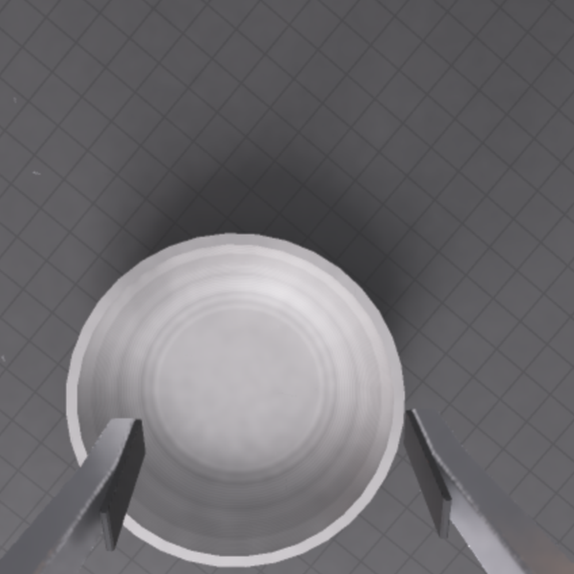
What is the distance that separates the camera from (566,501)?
179mm

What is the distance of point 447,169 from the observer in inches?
6.67

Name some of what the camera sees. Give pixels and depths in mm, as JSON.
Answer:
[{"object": "bowl", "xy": [241, 397], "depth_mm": 168}]

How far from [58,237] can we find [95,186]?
0.02 metres

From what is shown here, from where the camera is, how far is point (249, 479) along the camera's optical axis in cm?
17.0

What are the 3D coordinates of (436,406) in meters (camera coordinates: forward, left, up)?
(0.175, -0.048, -0.038)

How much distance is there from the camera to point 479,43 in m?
0.17

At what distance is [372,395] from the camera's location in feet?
0.53

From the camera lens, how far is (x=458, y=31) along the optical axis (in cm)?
16.6

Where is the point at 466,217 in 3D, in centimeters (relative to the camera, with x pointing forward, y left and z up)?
(17.1, -5.6, 2.2)

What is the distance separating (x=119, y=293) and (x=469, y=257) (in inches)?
4.18

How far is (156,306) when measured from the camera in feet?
0.53

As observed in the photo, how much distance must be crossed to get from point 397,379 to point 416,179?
62 millimetres

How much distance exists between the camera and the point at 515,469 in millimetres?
177
